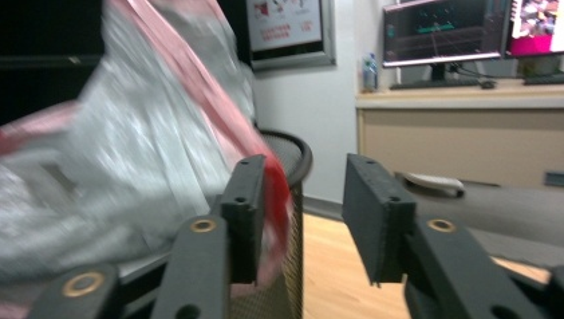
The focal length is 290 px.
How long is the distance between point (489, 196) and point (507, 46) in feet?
3.023

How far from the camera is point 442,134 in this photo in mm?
1384

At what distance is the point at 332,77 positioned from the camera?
161.0cm

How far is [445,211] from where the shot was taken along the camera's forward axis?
1742 mm

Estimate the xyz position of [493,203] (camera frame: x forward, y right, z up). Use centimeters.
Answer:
(176.7, 128.9, -26.5)

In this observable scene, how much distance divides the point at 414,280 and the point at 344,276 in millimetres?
430

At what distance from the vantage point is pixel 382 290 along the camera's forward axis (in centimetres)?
42.6

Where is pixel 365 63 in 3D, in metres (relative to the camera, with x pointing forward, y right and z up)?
(1.555, 0.444, 0.512)

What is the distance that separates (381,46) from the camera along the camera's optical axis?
5.872 ft

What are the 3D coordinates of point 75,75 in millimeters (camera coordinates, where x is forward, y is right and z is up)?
(1205, -864, 351)

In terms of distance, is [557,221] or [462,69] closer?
[557,221]

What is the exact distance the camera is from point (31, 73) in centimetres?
108.6

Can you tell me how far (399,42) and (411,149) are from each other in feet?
2.285

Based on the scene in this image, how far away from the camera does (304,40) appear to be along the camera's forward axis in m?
1.625

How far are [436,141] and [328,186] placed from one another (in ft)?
2.260

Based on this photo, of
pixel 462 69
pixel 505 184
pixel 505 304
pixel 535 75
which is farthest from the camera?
pixel 462 69

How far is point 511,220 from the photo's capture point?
1.580m

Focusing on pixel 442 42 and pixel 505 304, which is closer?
pixel 505 304

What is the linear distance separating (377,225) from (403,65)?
75.96 inches

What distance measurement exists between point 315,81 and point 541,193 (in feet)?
5.204

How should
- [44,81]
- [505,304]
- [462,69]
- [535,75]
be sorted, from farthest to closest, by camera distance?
[462,69], [535,75], [44,81], [505,304]

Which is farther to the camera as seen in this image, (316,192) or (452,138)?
(316,192)

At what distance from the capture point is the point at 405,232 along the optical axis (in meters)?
0.075
